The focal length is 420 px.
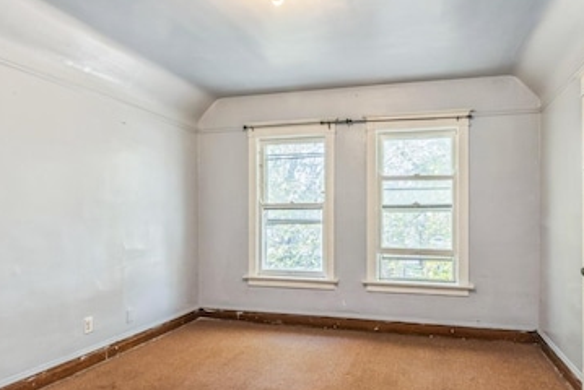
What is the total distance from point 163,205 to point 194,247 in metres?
0.73

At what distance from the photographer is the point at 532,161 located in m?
3.80

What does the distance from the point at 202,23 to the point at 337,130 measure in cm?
185

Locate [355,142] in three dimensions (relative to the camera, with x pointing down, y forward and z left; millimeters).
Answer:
(-529, 4362, -676)

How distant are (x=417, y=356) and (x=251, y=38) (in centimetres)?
286

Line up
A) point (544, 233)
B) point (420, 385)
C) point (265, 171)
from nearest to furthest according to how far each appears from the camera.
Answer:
point (420, 385), point (544, 233), point (265, 171)

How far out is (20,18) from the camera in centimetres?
274

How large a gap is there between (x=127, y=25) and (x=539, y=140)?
3.52 metres

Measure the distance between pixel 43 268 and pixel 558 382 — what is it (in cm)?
372

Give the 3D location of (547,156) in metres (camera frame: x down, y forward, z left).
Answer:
(-0.32, 3.52, -2.21)

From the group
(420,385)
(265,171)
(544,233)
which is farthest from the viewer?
(265,171)

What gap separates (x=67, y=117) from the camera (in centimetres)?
329

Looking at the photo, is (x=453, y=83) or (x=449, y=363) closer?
(x=449, y=363)

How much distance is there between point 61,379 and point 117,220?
130cm

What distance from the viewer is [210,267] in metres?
4.85

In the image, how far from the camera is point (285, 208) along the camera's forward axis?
183 inches

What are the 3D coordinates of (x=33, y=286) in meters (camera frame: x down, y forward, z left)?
(0.64, 2.95, 1.73)

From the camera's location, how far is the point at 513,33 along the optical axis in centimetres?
304

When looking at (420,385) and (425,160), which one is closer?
(420,385)

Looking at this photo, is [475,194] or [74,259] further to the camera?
[475,194]

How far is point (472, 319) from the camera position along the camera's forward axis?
3886 millimetres

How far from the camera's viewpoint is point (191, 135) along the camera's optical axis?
192 inches

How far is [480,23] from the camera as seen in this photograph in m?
2.92
